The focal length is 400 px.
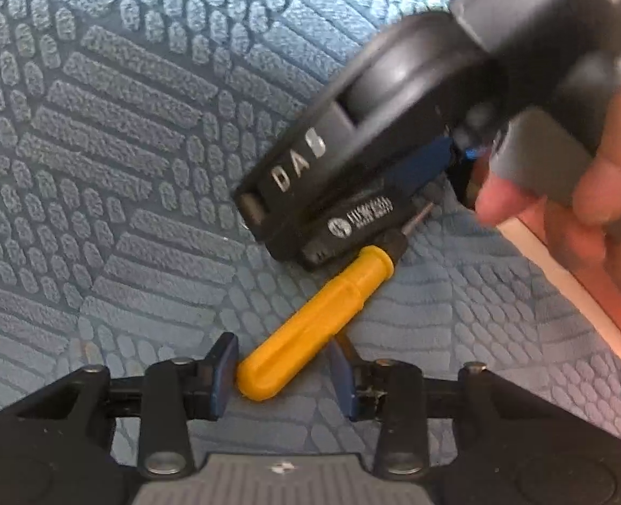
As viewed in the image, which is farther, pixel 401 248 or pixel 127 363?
pixel 401 248

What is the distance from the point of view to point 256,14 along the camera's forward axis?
142mm

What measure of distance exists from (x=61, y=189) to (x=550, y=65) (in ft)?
0.584

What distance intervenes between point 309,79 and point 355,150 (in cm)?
8.5

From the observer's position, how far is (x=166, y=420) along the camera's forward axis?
72mm

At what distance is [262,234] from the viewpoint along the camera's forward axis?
0.449ft

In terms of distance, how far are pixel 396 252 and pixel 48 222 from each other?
16.2 cm

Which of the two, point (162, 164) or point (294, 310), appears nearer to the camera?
point (162, 164)

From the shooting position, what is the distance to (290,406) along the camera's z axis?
0.514 feet

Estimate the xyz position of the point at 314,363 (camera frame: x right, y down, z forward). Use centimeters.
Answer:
(0.2, 4.8, 17.1)

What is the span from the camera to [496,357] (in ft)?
0.579

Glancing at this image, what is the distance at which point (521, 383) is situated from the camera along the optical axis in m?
0.167

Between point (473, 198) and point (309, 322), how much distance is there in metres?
0.171

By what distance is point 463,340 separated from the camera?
7.19 inches

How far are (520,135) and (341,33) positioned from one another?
3.70 inches

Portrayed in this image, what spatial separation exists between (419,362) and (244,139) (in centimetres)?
12.9

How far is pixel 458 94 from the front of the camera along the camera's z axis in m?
0.102

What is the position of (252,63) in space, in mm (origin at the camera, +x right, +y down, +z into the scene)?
(-23, -80, 154)

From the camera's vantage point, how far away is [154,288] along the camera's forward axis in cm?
18.6

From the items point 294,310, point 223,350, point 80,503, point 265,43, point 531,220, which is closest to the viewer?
point 80,503

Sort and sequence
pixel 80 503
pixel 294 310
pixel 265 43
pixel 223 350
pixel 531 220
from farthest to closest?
pixel 531 220 > pixel 294 310 > pixel 265 43 > pixel 223 350 > pixel 80 503

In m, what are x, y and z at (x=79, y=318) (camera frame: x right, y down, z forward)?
(-0.110, 0.032, 0.168)

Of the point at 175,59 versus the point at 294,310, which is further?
the point at 294,310
